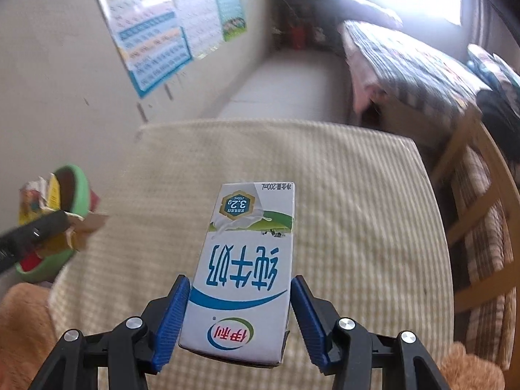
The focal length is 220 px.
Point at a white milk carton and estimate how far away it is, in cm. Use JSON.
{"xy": [244, 271], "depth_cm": 11.0}
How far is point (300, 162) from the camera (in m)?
0.301
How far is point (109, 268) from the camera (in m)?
0.261
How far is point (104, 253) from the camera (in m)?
0.273
